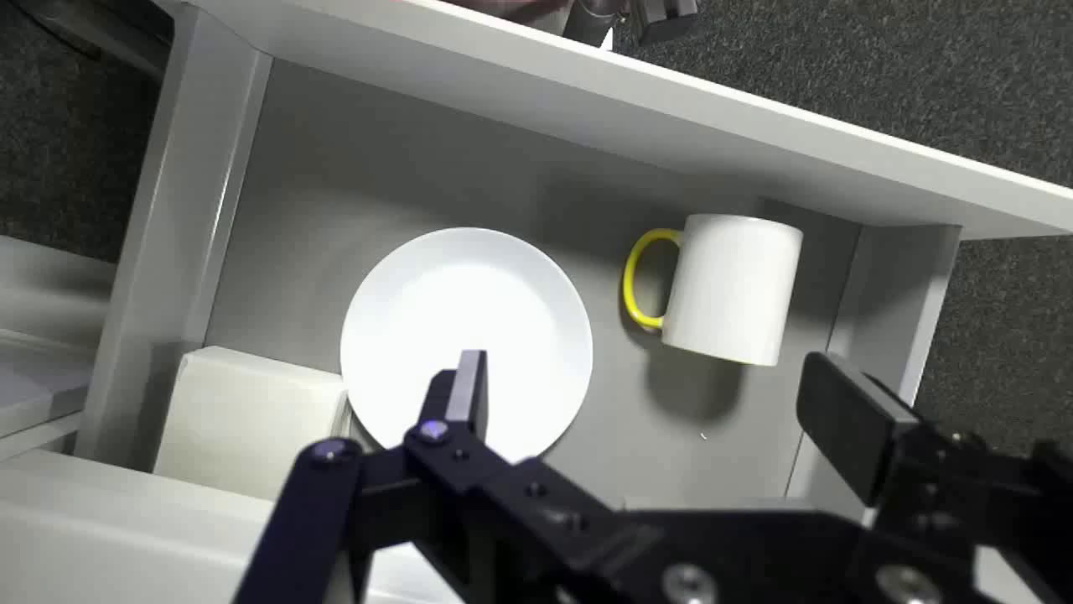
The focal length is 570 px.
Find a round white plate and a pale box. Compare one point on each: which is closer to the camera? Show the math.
Round white plate: at (469, 294), depth: about 44.7 cm
Pale box: at (242, 411), depth: about 39.8 cm
Depths: 39.8 < 44.7
Closer to the camera: pale box
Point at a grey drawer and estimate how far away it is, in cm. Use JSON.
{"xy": [334, 159], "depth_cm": 43.6}
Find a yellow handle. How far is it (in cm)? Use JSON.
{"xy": [629, 285], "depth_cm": 44.5}
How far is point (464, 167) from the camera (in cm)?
44.2
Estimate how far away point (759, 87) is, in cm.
117.8
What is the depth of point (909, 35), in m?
1.190
